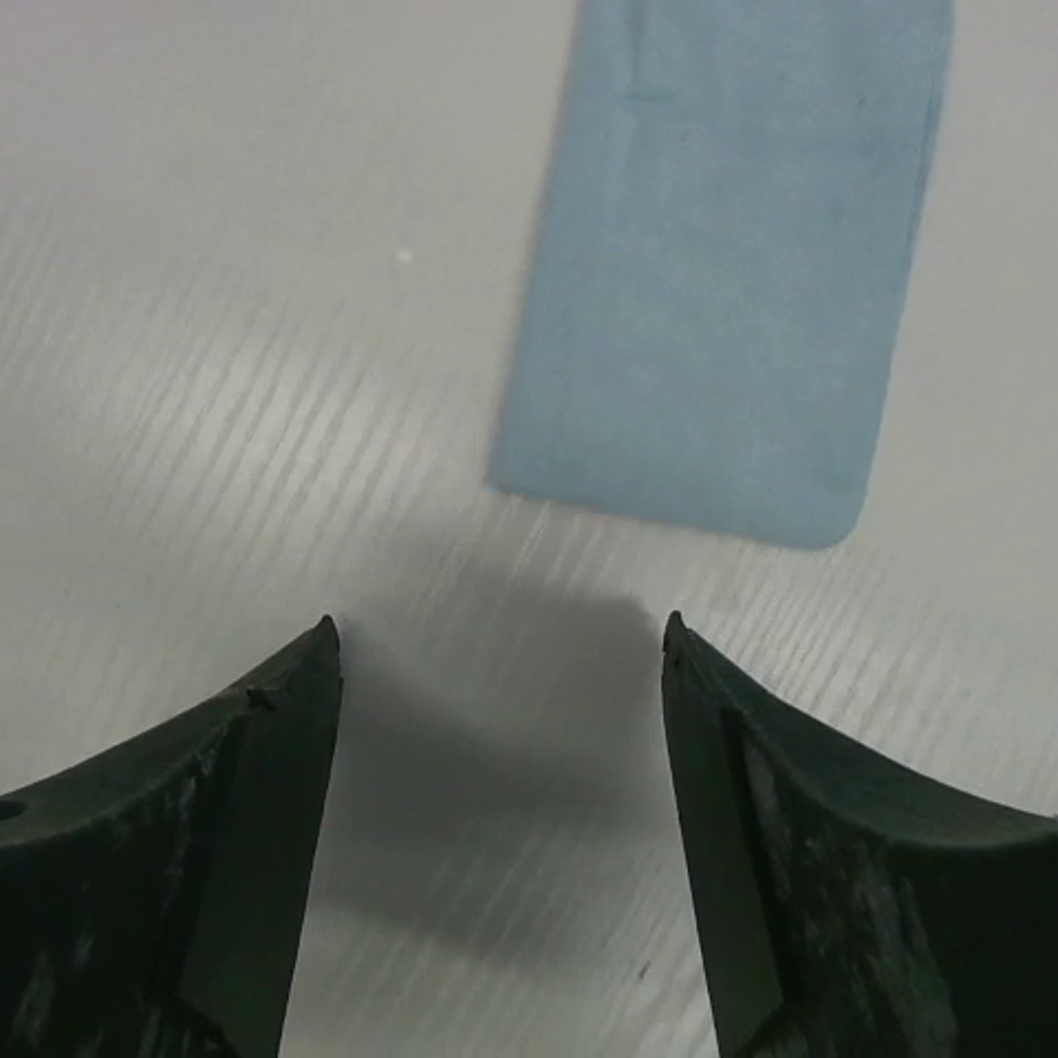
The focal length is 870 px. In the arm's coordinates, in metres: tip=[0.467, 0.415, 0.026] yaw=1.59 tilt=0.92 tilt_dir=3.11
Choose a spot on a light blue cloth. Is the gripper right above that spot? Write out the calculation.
Light blue cloth: pixel (732, 203)
Spot straight below the gripper: (499, 645)
Offset right in the picture ~ 0.043 m
Offset up in the picture ~ 0.078 m
Picture right, in the arm's axes = (cos(yaw), sin(yaw)) = (cos(1.59), sin(1.59)) = (-0.019, 1.000)
Picture up, in the arm's axes = (-sin(yaw), cos(yaw)) = (-1.000, -0.019)
Move = offset right * picture right + offset up * picture up = 0.043 * (-0.019, 1.000) + 0.078 * (-1.000, -0.019) = (-0.079, 0.042) m
Target = tip + move = (0.467, 0.415) + (-0.079, 0.042) = (0.388, 0.457) m
Length of the move = sqrt((-0.079)**2 + 0.042**2) = 0.089 m
Lined up (within 0.02 m)? 0.089 >= 0.02, so no
